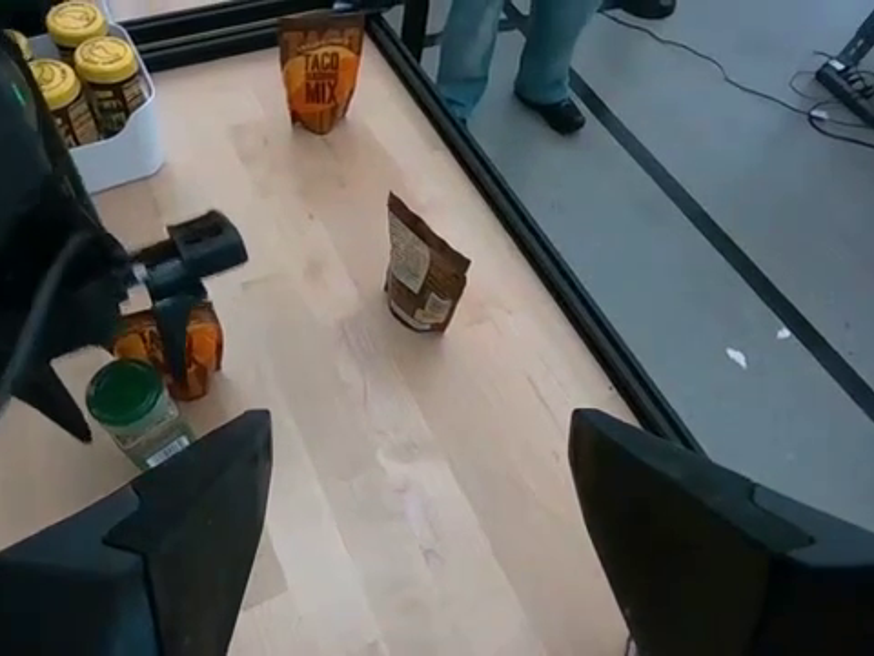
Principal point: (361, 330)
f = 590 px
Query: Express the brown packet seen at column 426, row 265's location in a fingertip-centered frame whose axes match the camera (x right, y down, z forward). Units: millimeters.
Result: 36, -66, 324
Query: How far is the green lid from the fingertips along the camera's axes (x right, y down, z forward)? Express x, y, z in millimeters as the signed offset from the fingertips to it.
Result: -149, 18, 235
